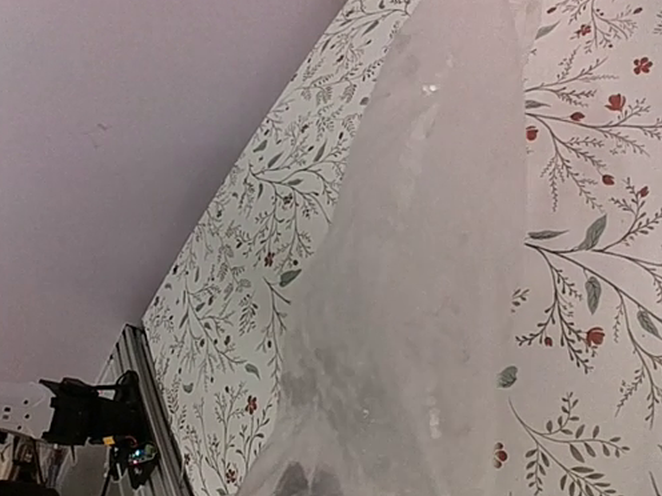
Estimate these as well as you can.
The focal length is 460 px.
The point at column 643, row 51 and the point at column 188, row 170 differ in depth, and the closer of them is the point at column 643, row 51.
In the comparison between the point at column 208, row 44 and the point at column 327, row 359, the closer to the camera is the point at column 327, row 359.
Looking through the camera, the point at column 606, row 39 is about 0.295 meters away.
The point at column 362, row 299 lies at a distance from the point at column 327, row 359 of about 0.059 meters.
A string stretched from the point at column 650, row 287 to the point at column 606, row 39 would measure 0.207 meters.
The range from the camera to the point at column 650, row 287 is 0.220 meters.
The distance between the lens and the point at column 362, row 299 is 0.377 meters.
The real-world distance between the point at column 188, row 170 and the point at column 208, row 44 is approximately 0.205 meters.
